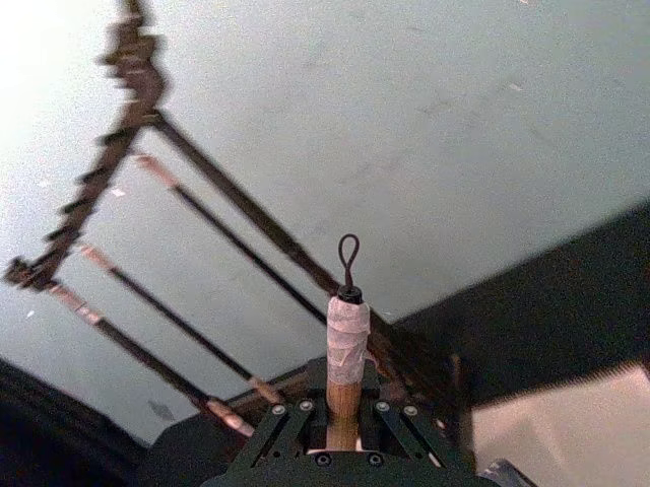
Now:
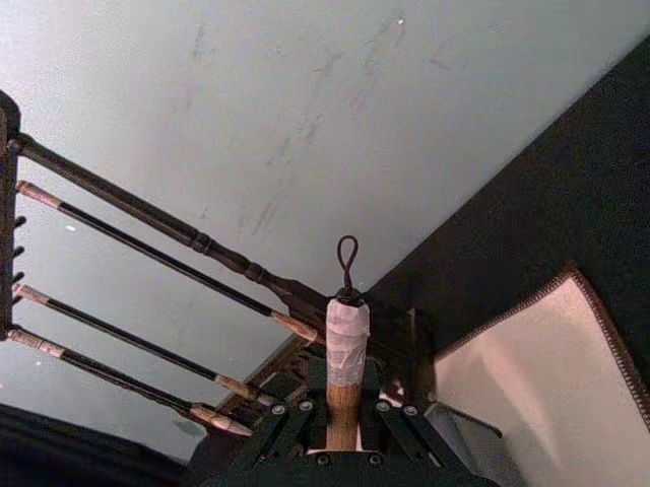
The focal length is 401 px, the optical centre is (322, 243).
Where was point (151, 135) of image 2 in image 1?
[235, 127]
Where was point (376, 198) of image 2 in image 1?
[433, 238]
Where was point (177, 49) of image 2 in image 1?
[292, 55]
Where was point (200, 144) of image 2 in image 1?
[280, 147]
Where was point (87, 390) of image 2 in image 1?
[72, 352]
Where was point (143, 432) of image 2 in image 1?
[113, 405]
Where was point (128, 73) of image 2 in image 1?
[234, 64]
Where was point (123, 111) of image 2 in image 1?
[215, 97]
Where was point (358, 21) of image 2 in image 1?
[475, 76]
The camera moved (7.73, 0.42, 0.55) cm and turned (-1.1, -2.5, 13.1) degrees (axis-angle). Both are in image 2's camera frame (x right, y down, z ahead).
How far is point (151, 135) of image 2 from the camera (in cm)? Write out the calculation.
In image 1: (235, 127)
Lens distortion: small
Corrected for the turn = (235, 127) rotated by (1.1, 2.5, -13.1) degrees = (228, 141)
Disparity in x = 228 - 151 = 77 px
Pixels from centre = 228 - 322 = -94 px
Depth = (focal length * move right - pixels from centre * move ahead) / disparity = (401 * 7.73 - (-94) * 0.55) / 77 = (3099.73 - (-51.7)) / 77 = 3151.43 / 77 = 40.9 cm
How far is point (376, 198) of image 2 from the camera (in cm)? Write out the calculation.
In image 1: (433, 238)
Lens distortion: small
Corrected for the turn = (433, 238) rotated by (1.1, 2.5, -13.1) degrees = (447, 203)
Disparity in x = 447 - 376 = 71 px
Pixels from centre = 447 - 322 = 125 px
Depth = (focal length * move right - pixels from centre * move ahead) / disparity = (401 * 7.73 - 125 * 0.55) / 71 = (3099.73 - 68.75) / 71 = 3030.98 / 71 = 42.7 cm
